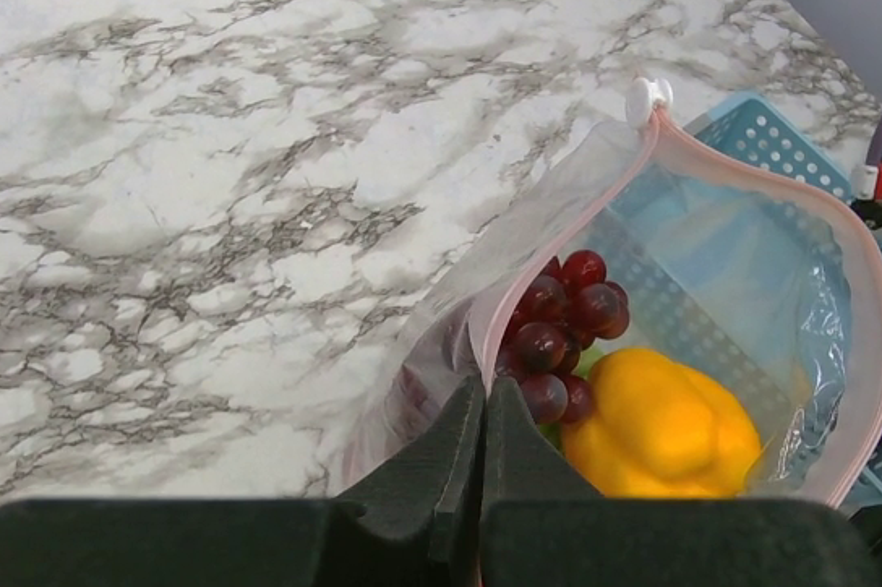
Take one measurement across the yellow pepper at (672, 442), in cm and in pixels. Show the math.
Physical size ≈ 6.5 cm
Edges: (595, 405), (745, 478)
Apparent size = √((745 − 595)² + (478 − 405)²) = 167 px
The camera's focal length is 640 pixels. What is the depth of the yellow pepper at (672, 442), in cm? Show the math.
Depth = focal length × physical size / apparent size = 640 × 6.5 / 167 = 24.9 cm
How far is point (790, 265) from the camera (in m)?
0.223
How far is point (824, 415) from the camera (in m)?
0.227
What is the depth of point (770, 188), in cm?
19.7
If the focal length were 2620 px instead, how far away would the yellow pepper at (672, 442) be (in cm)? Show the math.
Depth = focal length × physical size / apparent size = 2620 × 6.5 / 167 = 102.0 cm
